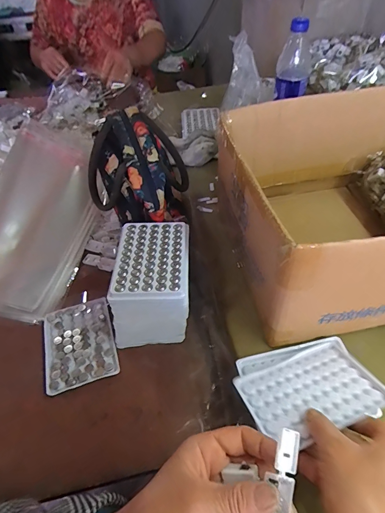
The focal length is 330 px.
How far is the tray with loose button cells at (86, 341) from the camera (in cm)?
46.5
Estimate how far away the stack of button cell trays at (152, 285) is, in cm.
45.6
